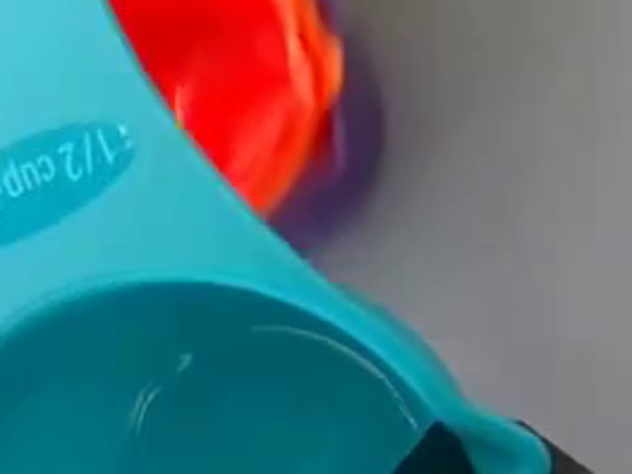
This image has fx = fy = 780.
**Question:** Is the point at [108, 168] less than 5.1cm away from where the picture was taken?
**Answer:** No

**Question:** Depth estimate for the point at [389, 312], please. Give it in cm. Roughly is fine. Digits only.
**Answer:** 24

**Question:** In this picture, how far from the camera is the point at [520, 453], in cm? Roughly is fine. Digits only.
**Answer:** 9

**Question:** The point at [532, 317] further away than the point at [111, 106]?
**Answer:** Yes

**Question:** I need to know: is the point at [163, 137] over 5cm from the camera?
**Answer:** Yes

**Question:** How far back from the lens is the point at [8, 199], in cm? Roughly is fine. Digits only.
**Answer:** 11

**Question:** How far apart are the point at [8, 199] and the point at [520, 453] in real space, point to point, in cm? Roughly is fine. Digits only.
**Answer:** 8

